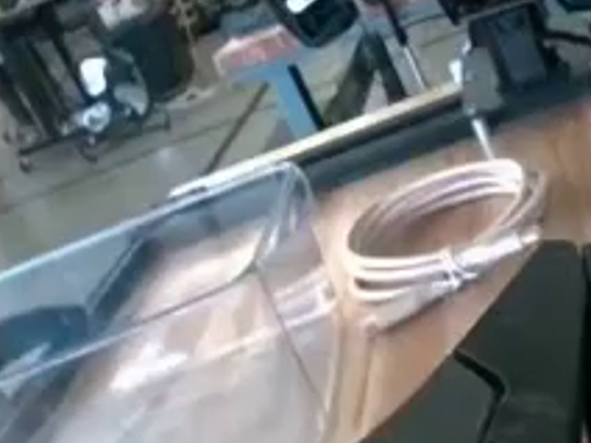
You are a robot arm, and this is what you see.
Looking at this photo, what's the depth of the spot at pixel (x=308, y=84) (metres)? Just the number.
1.987
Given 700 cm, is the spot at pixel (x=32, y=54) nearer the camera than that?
Yes
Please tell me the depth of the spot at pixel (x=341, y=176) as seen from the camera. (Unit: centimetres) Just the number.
80.5
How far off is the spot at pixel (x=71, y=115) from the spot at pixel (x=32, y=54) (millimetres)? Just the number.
394
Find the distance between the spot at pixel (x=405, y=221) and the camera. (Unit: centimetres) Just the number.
65.8
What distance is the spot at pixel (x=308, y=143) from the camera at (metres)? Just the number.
0.917
